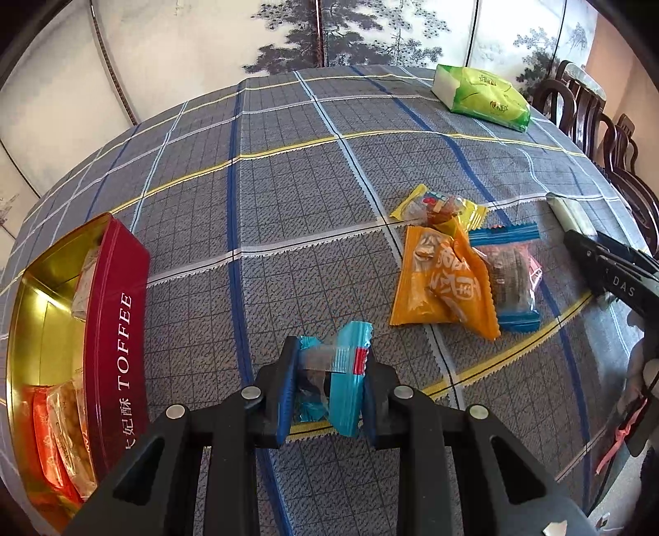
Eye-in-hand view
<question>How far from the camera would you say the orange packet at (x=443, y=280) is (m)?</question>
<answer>0.114</answer>
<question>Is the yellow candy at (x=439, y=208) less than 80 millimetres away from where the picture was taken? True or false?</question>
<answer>False</answer>
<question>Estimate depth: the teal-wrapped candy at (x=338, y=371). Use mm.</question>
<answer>87</answer>
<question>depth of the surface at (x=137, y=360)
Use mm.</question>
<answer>118</answer>
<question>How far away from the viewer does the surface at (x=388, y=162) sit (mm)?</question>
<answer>194</answer>
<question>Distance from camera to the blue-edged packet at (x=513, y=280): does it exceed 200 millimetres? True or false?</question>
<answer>False</answer>
